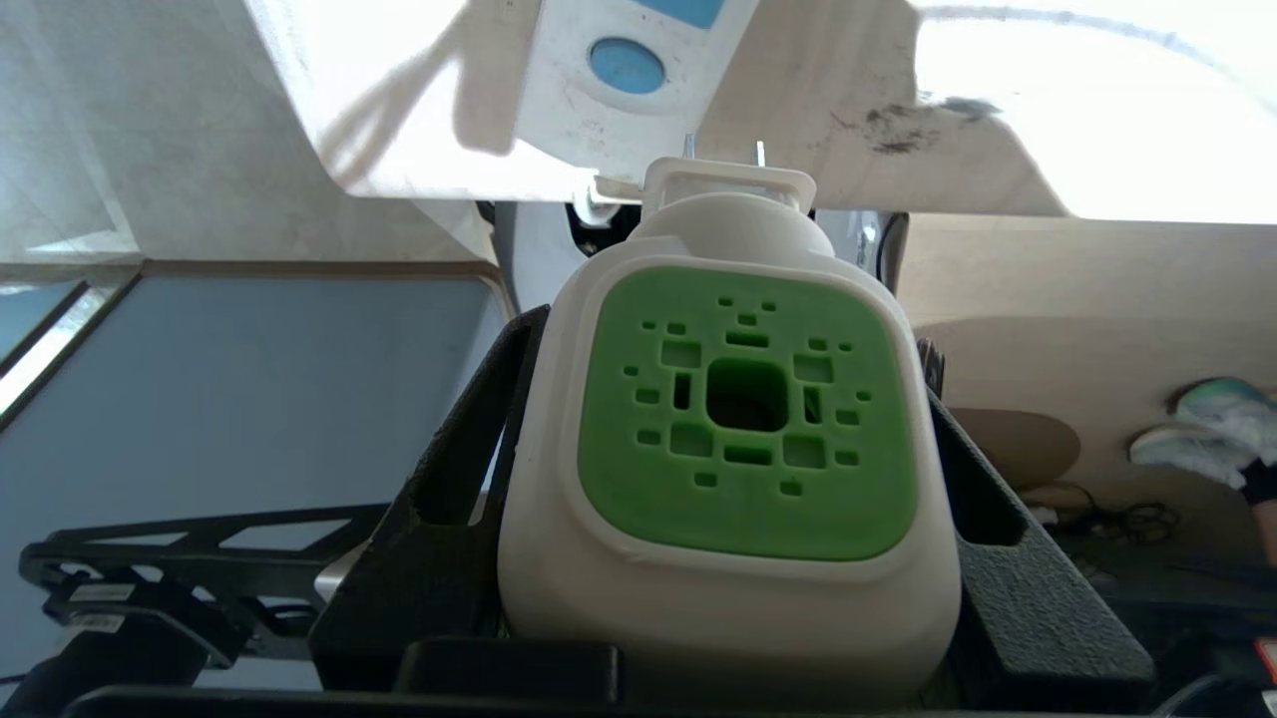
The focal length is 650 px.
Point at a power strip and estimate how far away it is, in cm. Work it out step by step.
Position in the image: (629, 81)
Edges: (531, 52), (711, 96)
Size in the image = √((711 − 531)² + (96 − 52)²) = 185 px
Actual size ≈ 6.7 cm
Depth = focal length × actual size / size in the image = 650 × 6.7 / 185 = 23.5 cm
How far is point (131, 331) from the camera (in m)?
1.271
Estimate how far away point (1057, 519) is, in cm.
132.8
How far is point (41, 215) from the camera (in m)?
1.355
